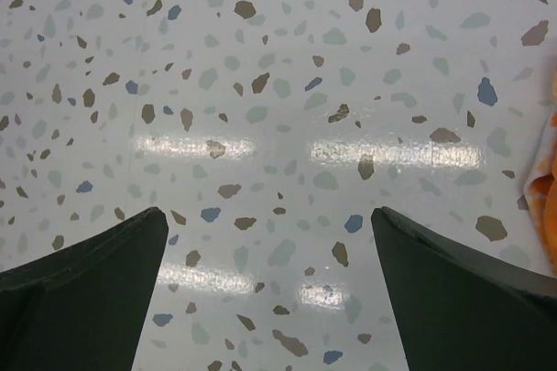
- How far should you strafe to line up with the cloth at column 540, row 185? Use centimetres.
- Right 18.3 centimetres.
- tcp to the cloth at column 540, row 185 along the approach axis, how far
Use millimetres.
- 65 millimetres.
